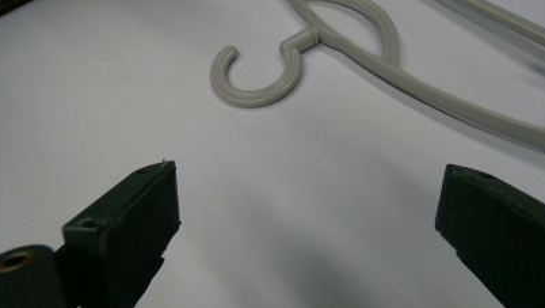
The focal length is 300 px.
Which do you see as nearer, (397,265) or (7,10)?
(397,265)

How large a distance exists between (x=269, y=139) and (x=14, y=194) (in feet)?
0.54

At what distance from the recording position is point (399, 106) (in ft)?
0.59

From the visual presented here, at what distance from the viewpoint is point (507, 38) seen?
0.650 feet

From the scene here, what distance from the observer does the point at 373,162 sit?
0.17 metres

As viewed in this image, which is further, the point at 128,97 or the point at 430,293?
the point at 128,97

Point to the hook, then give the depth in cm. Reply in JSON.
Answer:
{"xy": [252, 98], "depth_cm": 19.6}

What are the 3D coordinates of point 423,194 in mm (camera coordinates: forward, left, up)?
(152, -79, -21)

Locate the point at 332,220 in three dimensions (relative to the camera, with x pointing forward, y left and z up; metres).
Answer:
(0.152, -0.031, -0.034)

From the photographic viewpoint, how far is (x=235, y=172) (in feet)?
0.57

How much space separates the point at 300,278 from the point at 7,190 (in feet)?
0.63

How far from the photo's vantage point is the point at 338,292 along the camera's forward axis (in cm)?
13.5

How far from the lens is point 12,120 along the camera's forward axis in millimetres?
220

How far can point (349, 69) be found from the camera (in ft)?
0.66

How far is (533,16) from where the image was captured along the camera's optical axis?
20.6cm

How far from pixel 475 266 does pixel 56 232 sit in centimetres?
20.1

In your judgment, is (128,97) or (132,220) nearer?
(132,220)

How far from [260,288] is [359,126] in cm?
10.6
